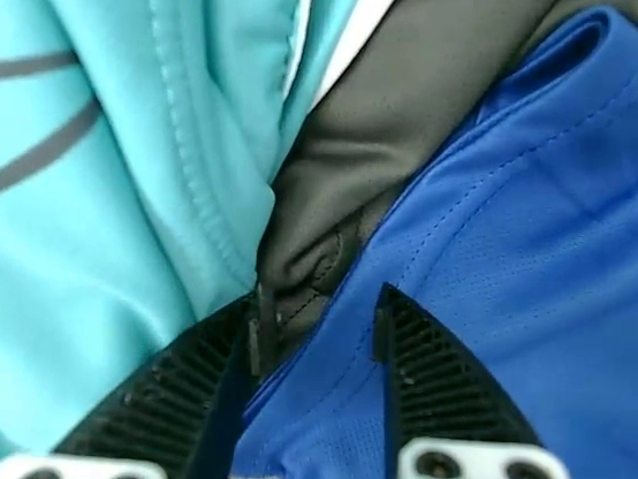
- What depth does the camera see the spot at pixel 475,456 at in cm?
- 7.8 centimeters
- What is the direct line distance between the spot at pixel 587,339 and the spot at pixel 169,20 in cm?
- 13.0 centimeters
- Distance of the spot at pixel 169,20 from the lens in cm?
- 7.3 centimeters
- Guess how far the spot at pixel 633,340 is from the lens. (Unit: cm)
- 14.4 centimeters
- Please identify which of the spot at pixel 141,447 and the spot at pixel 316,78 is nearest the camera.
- the spot at pixel 141,447
